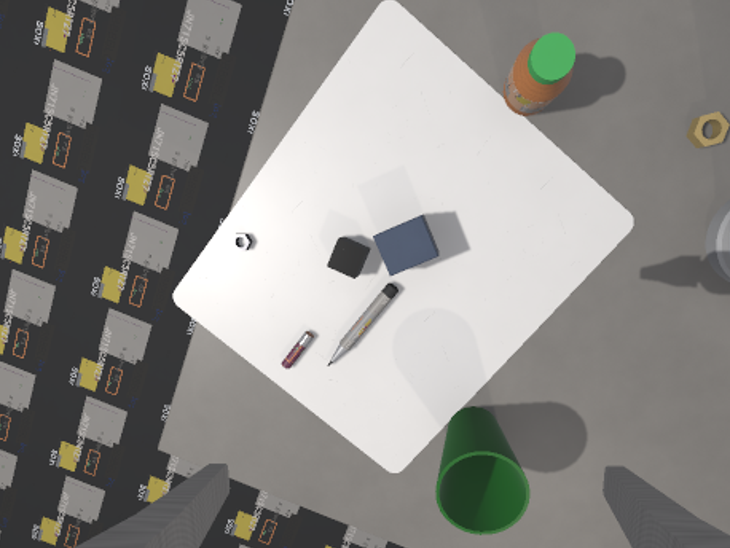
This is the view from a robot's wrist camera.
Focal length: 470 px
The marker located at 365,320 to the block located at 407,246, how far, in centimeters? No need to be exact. 9 centimeters
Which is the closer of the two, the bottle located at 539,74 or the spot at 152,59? The bottle located at 539,74
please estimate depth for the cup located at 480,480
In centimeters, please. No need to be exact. 43 centimeters
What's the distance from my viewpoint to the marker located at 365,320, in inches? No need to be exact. 18 inches
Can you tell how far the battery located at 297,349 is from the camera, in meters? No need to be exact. 0.48 meters
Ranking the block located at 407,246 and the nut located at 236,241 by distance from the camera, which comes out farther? The nut
